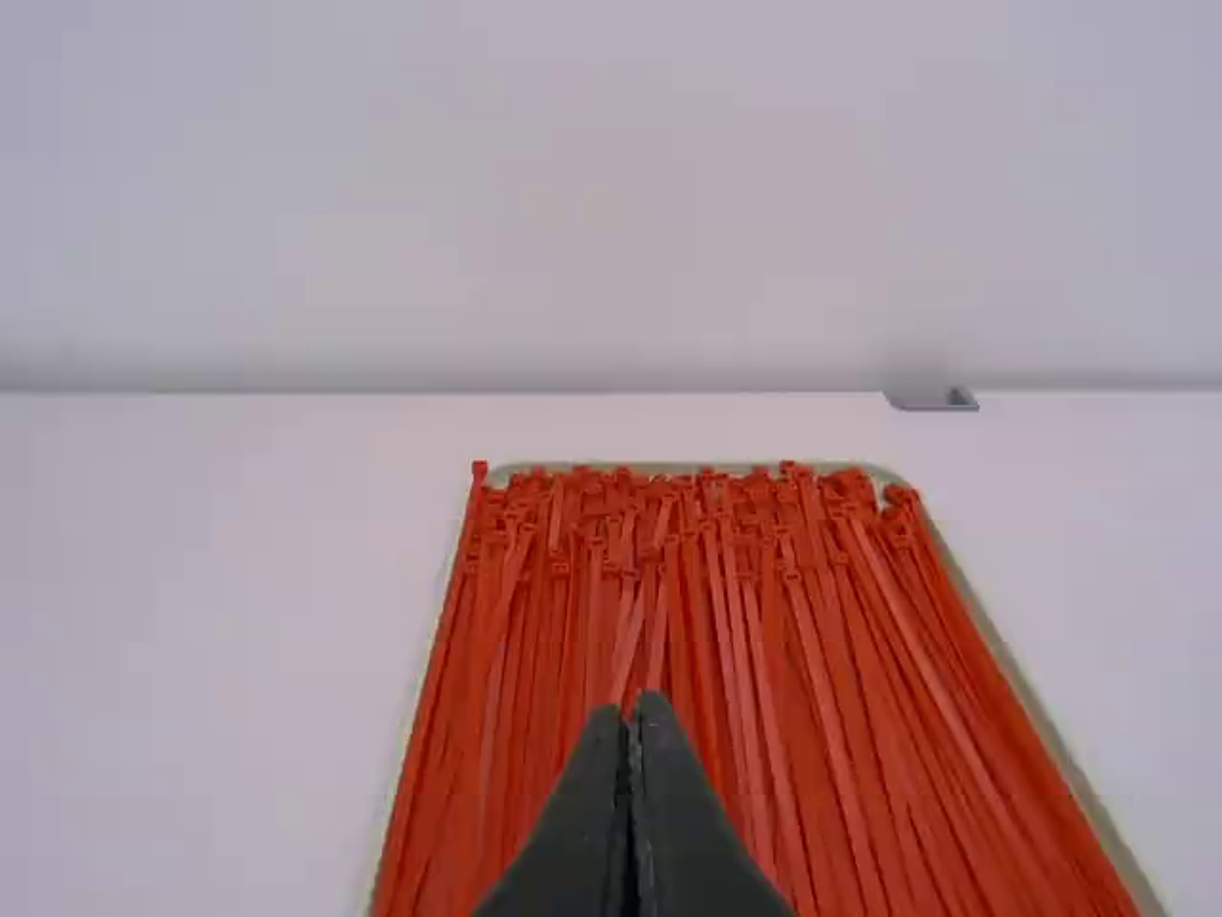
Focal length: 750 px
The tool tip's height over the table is 18 cm.
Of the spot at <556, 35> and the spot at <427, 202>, the spot at <427, 202> is lower.
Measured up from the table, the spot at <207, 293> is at 7 cm.
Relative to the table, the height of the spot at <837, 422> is 0 cm.
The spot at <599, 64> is 22 cm above the table.
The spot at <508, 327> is 4 cm above the table.
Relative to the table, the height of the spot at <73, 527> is 0 cm.
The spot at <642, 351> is 2 cm above the table.
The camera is 26 cm above the table.
